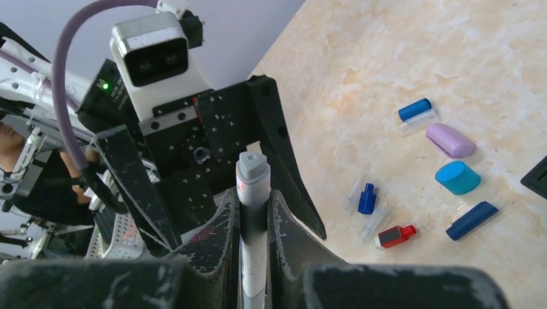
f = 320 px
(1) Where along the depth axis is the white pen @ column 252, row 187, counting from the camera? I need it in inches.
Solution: 4.7 in or so.
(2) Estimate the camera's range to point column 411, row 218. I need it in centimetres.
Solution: Looks like 31.0 cm.
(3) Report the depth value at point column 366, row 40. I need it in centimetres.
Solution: Looks like 48.1 cm.
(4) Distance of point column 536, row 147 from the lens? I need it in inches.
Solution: That's 10.1 in.
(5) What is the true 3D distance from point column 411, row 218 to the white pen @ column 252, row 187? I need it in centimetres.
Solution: About 24.3 cm, straight-line.
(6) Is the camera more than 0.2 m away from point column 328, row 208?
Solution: yes
